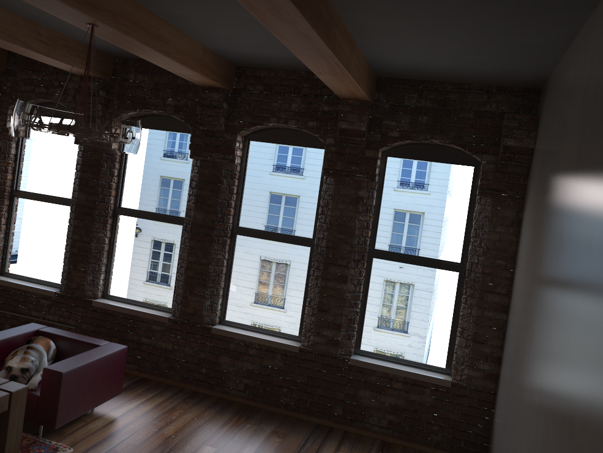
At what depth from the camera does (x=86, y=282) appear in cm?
613

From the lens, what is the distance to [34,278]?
256 inches

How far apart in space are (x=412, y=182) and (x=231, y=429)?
285cm

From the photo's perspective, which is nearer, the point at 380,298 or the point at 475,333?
the point at 475,333

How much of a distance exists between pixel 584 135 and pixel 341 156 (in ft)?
9.02

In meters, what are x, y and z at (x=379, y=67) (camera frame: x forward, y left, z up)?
(4.71, -0.69, 1.40)

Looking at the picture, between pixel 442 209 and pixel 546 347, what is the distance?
7.98ft

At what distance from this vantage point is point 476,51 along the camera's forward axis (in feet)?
12.7

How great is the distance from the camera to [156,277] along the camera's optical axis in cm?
605

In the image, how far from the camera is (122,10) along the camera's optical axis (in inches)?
143

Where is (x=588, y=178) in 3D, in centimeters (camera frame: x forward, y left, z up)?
(247, -131, 22)

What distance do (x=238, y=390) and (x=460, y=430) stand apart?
2.18m

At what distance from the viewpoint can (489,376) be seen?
4.94m

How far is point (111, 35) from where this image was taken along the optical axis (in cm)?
378

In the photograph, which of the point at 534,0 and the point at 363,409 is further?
the point at 363,409

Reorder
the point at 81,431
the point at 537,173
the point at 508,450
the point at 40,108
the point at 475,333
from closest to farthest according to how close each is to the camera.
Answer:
the point at 40,108
the point at 508,450
the point at 537,173
the point at 81,431
the point at 475,333

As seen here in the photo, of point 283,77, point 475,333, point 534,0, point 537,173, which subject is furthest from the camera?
point 283,77

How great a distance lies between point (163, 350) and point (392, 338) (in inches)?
95.4

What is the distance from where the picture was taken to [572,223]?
2687 mm

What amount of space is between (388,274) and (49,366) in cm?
307

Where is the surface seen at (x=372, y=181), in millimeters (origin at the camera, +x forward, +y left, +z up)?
(5191, -682, 436)

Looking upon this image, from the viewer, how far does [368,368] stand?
5.24m

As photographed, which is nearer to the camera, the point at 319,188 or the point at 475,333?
the point at 475,333
